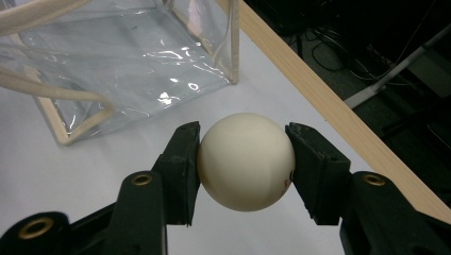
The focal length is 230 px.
Q: I'm about to grab the smooth cream-white plastic ball. How wide is it? (Unit: meters)
A: Approximately 0.036 meters.
Q: Report the point-to-point distance between the bag seen at (112, 60) and the smooth cream-white plastic ball seen at (246, 152). (Unit: meters)
A: Approximately 0.320 meters.
Q: closer to camera: the bag or the smooth cream-white plastic ball?
A: The smooth cream-white plastic ball.
